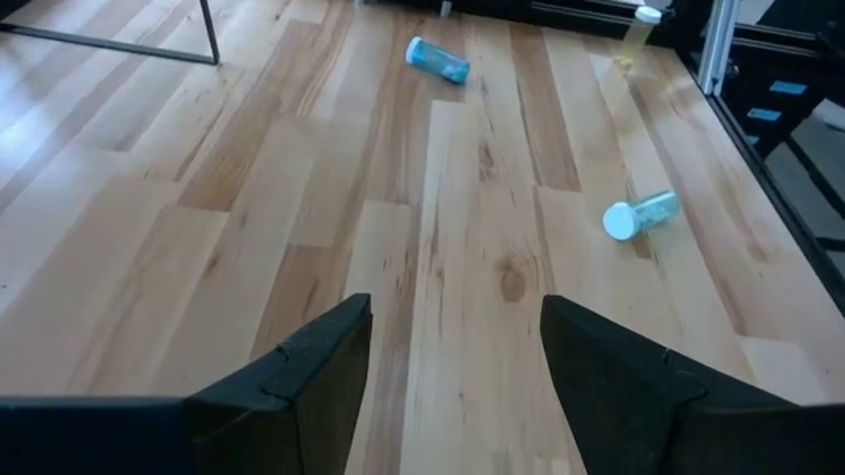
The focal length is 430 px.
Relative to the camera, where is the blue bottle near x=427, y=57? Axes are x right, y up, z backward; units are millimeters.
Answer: (2, 185, -429)
